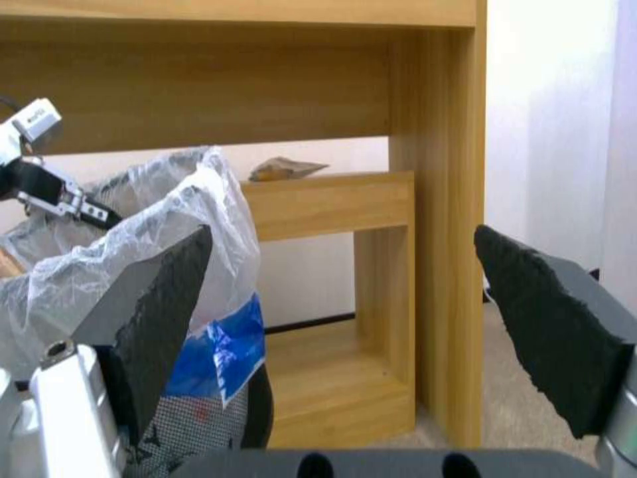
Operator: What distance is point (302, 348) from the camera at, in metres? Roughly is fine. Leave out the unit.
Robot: 0.99
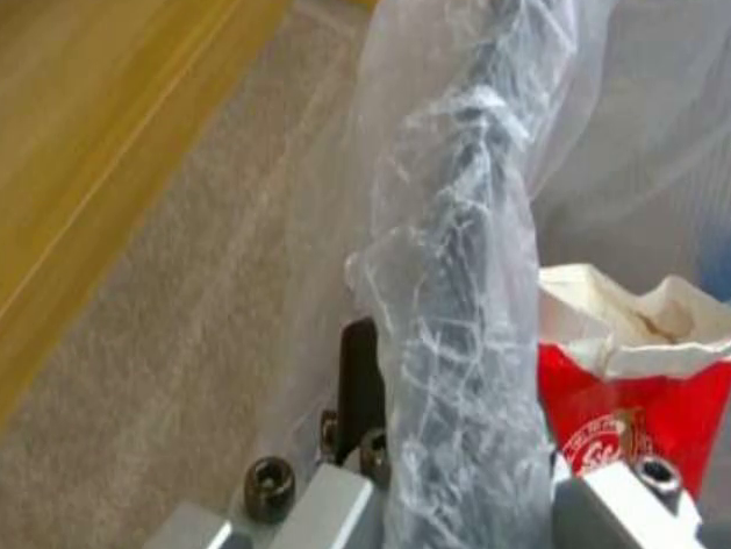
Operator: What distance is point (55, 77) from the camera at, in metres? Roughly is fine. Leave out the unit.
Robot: 0.55
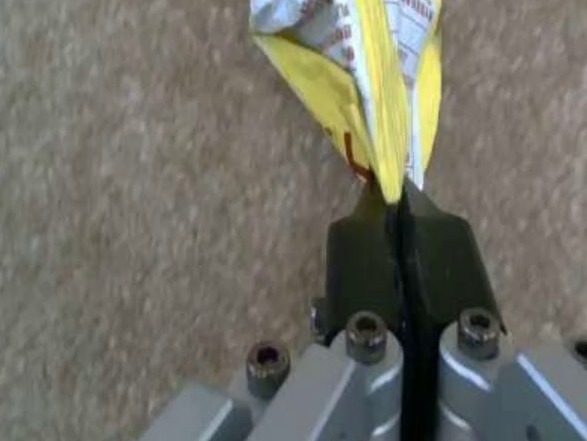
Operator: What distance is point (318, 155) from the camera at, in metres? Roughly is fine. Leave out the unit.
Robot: 0.17
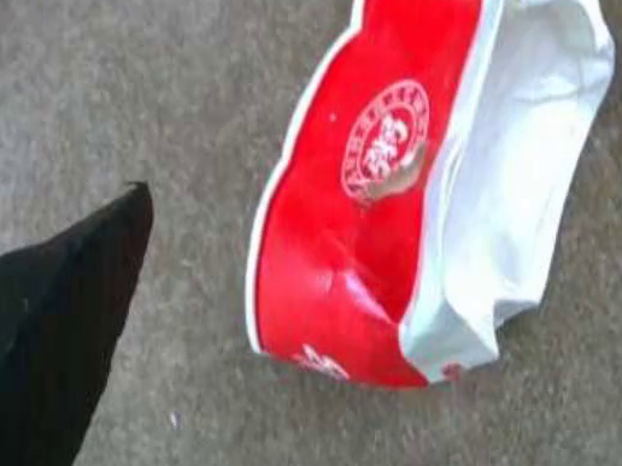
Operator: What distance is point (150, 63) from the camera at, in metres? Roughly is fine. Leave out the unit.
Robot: 0.32
